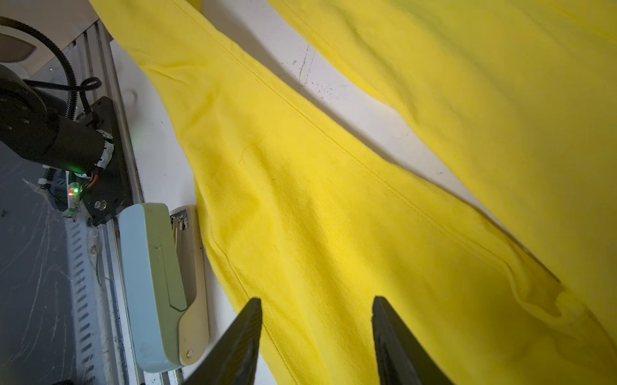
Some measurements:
Seen from the camera, the cloth at (326, 230) lies at a depth of 8 in.
The cloth at (326, 230) lies to the gripper's right.
